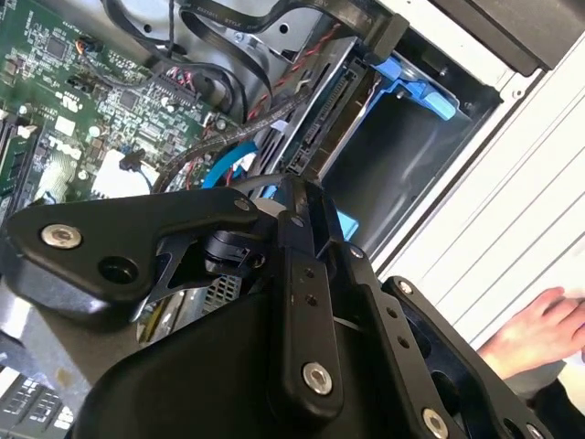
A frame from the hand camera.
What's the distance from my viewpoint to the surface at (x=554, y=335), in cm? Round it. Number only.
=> 54
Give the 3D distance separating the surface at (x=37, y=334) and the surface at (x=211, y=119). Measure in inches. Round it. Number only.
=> 10
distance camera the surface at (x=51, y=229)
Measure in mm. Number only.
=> 71
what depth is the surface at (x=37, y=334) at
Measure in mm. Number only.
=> 67
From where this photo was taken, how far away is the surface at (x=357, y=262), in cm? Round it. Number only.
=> 12
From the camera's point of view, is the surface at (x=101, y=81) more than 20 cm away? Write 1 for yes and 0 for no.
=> 1
